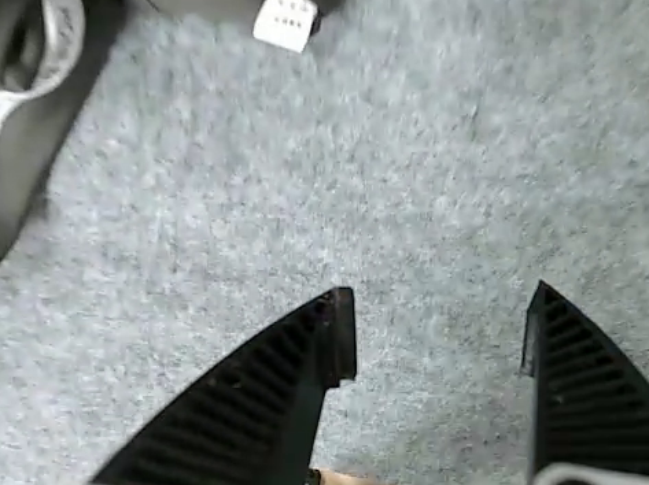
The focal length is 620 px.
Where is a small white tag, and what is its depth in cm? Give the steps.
Location: (287, 21)
Edge pixels: (261, 5), (314, 24)
Span in the image = √((314 - 261)² + (24 - 5)²) = 56 px
Actual span ≈ 1.4 cm
Distance from the camera = focal length · actual span / span in the image = 620 · 1.4 / 56 = 15.5 cm
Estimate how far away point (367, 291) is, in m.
0.221
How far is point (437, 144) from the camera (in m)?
0.191
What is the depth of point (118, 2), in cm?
16.5
